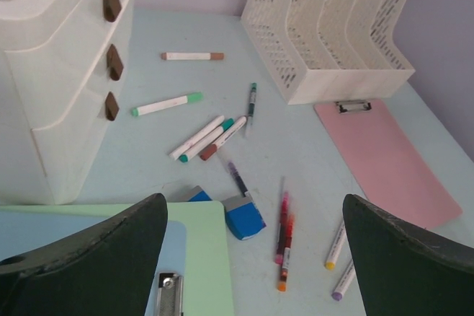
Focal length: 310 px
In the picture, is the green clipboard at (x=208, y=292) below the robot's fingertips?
Yes.
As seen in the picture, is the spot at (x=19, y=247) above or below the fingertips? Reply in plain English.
In the picture, the spot at (x=19, y=247) is below the fingertips.
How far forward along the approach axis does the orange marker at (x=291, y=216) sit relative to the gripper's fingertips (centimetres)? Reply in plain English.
The forward distance from the fingertips along the gripper's pointing direction to the orange marker at (x=291, y=216) is 15.5 centimetres.
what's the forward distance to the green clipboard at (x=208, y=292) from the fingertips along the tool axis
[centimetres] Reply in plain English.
The approach depth from the fingertips to the green clipboard at (x=208, y=292) is about 3.2 centimetres.
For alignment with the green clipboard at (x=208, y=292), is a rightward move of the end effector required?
No
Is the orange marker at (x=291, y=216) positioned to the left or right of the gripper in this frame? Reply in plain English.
The orange marker at (x=291, y=216) lies to the gripper's right.
